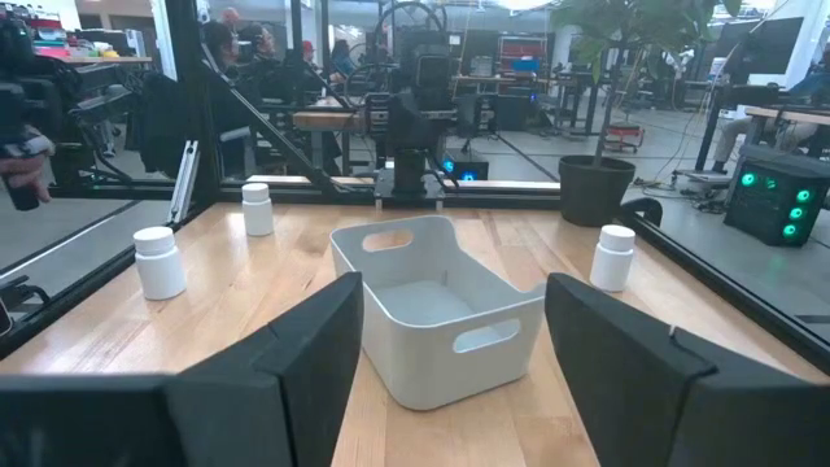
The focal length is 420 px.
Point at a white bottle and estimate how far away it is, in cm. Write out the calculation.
Pixel: (157, 252)
Edges: (150, 227), (167, 298)
Size in the image = sqrt((167 - 150)^2 + (298 - 227)^2) = 73 px
Real size ≈ 7.8 cm
Depth = focal length * real size / size in the image = 420 * 7.8 / 73 = 44.9 cm
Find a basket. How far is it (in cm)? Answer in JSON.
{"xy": [438, 352], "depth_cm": 29.7}
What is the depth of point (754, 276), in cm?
244.6
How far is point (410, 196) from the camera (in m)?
0.739
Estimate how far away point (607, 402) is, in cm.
7.9
